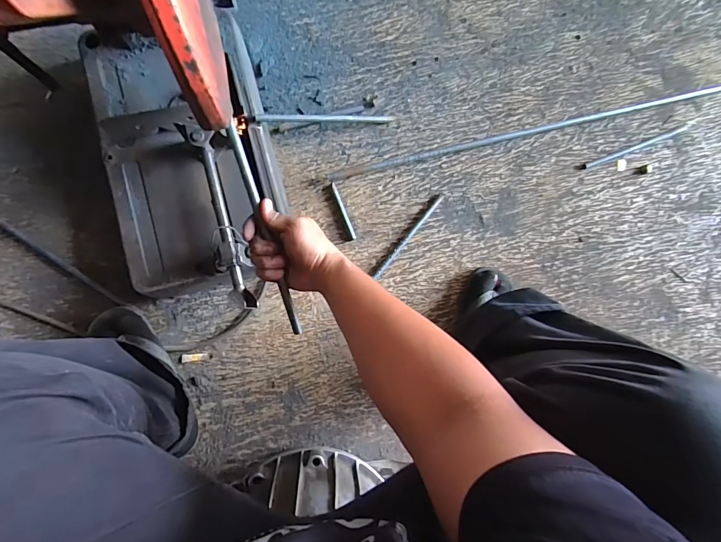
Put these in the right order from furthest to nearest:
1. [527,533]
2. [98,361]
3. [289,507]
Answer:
[289,507] > [98,361] > [527,533]

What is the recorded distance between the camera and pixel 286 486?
566 millimetres

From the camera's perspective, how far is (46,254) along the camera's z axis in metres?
0.631

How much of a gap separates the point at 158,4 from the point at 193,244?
0.385 m

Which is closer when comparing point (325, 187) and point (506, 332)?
point (506, 332)

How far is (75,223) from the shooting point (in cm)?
64.7

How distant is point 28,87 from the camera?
64.7cm

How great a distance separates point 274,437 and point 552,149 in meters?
0.751

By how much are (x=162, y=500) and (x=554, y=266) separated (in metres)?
0.711

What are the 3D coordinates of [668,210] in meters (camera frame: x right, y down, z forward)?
(0.619, -0.121, 0.770)

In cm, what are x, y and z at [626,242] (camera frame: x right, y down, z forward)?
(52.3, -5.5, 75.5)

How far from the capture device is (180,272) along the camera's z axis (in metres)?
0.594

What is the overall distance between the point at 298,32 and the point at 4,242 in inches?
24.80

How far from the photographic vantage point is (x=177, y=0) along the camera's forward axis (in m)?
0.268

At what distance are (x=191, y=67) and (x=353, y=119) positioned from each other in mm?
462

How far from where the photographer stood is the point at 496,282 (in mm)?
683

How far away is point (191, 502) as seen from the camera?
333 millimetres

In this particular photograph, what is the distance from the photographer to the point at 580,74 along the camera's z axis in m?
0.785

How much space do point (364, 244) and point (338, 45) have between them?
389 millimetres

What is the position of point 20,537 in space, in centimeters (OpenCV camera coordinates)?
(-20.4, 16.0, 23.0)

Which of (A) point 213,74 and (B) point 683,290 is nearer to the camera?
(A) point 213,74

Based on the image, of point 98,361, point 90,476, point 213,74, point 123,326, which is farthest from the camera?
point 123,326

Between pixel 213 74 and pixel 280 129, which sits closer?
pixel 213 74
